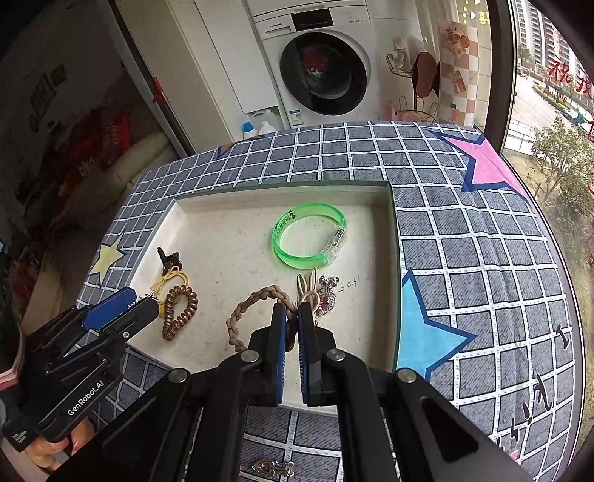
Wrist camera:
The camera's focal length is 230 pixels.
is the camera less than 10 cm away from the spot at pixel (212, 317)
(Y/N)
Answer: N
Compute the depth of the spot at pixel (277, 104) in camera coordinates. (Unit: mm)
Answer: 1249 mm
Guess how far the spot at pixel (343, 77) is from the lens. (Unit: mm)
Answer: 920 mm
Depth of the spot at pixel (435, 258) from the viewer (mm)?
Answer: 193 mm
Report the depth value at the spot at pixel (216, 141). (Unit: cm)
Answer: 110.0 cm
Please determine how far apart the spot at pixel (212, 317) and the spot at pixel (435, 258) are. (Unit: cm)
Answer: 22.4 cm
